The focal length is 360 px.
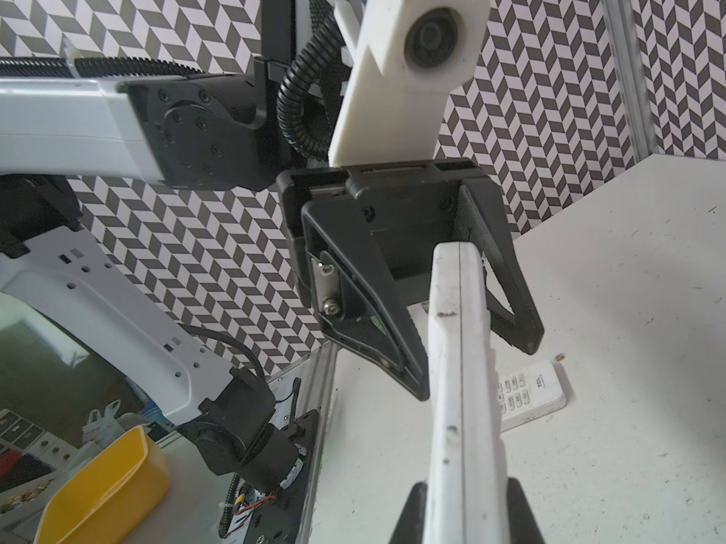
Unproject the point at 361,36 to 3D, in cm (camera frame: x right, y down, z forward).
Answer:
(0.1, -7.2, 12.6)

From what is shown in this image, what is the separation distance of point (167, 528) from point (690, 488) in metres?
0.673

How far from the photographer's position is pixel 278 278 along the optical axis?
29.94 inches

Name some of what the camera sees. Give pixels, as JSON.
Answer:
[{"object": "yellow bin", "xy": [103, 497]}]

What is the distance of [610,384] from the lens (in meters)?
0.280

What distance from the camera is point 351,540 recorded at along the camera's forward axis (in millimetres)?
342

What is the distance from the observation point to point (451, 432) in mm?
74

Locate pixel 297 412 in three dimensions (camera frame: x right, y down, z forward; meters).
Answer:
(-0.101, 0.221, 0.618)

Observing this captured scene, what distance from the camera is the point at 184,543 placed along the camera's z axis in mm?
522

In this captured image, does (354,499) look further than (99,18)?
No

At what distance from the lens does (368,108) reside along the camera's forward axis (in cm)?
14.4

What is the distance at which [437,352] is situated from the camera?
0.294 ft

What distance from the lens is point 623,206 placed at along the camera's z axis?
501 millimetres

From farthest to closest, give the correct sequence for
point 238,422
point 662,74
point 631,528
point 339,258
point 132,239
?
point 132,239
point 662,74
point 238,422
point 631,528
point 339,258

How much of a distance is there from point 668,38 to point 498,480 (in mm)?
716

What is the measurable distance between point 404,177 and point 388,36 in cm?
5.5

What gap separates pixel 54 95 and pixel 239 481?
474 millimetres

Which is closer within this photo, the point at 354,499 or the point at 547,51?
the point at 354,499
